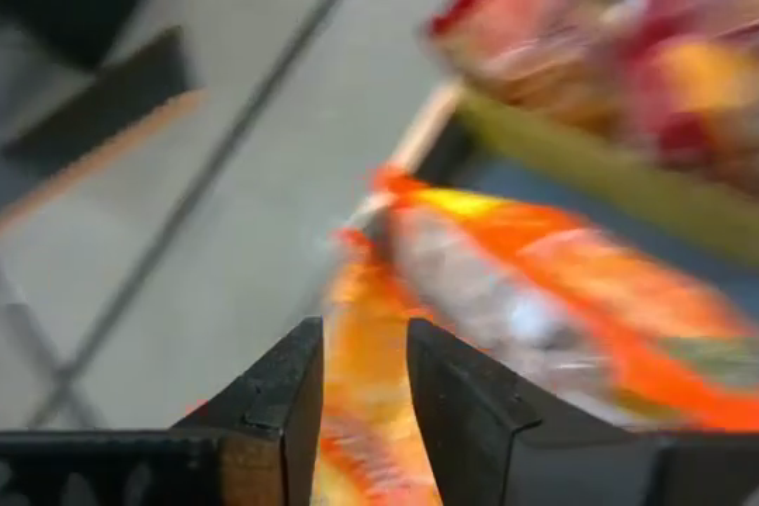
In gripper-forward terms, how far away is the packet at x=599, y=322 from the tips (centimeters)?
0.6cm

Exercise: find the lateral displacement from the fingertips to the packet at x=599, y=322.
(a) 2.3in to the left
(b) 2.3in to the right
b

